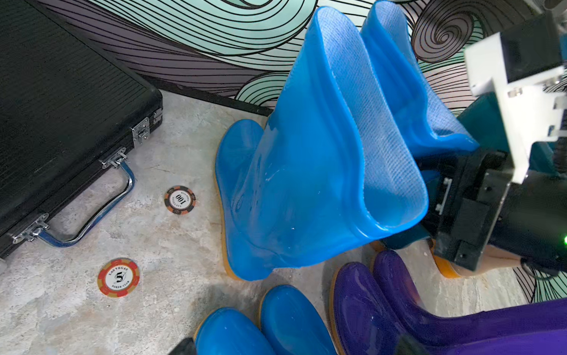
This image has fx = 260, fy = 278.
quick q: pixel (503, 89) farther from cam than pixel (47, 199)?
Options: No | Yes
Answer: No
Which one's further back, pixel (377, 278) or pixel (1, 268)?
Options: pixel (1, 268) | pixel (377, 278)
Answer: pixel (377, 278)
Determine whether pixel (342, 296) is positioned farther from the camera than pixel (510, 4).
Options: Yes | No
Answer: No
